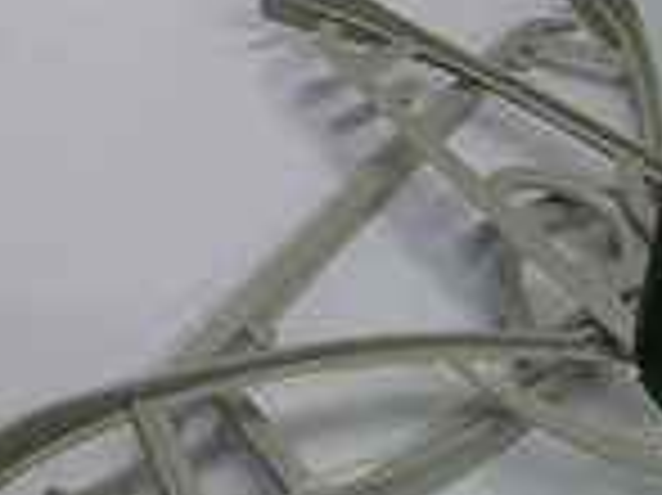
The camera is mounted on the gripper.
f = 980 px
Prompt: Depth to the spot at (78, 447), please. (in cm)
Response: ~28.3 centimetres.

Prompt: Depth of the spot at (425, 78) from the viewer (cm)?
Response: ~47.2 centimetres.

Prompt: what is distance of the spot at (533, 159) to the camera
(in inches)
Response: ~17.4 inches.

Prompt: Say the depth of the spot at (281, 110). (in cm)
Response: ~42.8 centimetres.

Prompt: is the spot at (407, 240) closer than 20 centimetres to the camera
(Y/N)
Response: N.

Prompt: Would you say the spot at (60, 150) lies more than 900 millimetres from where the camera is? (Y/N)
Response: N.

